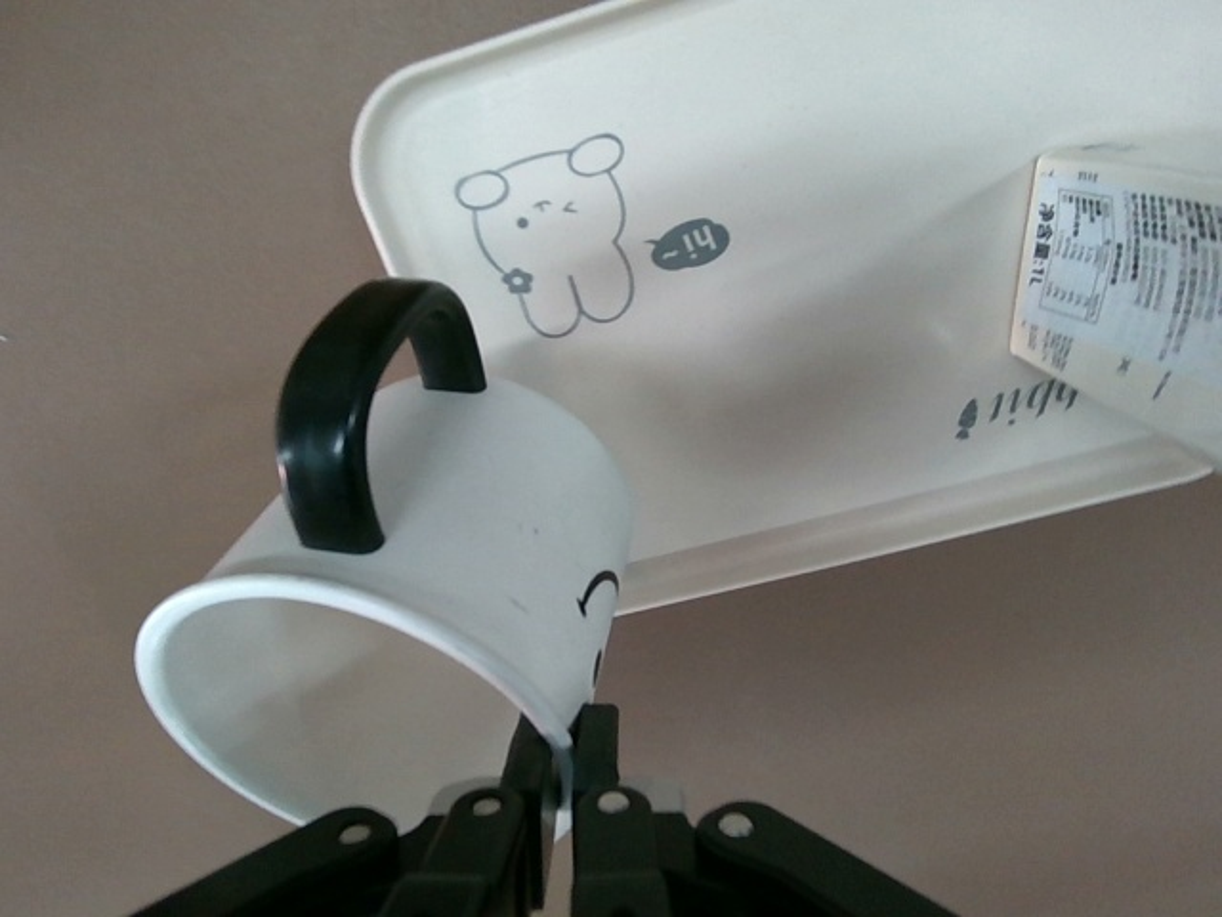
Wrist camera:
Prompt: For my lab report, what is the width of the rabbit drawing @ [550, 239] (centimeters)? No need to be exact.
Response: 5

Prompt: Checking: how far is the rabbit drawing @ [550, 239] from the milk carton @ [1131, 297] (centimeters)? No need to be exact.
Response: 19

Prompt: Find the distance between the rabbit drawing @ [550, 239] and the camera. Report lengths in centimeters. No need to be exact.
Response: 26

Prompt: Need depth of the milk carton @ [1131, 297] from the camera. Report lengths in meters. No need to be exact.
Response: 0.22

